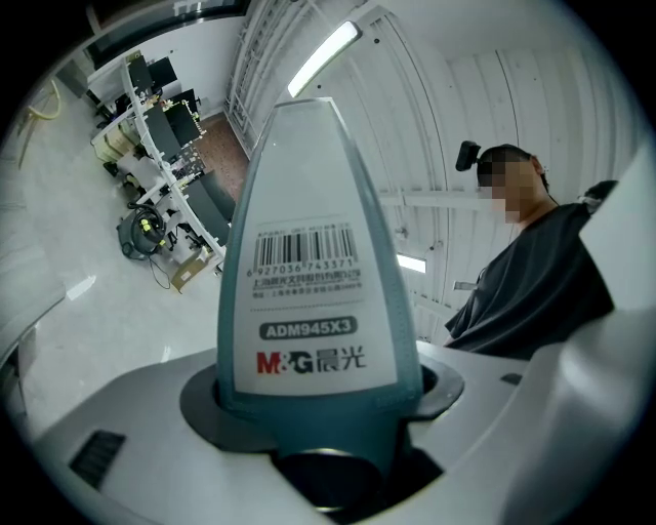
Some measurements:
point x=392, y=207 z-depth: 2.209 metres
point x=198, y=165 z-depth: 1.555 metres
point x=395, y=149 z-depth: 1.598 metres
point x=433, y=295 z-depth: 2.734 metres
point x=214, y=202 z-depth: 1.629 metres
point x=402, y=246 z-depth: 2.612 metres
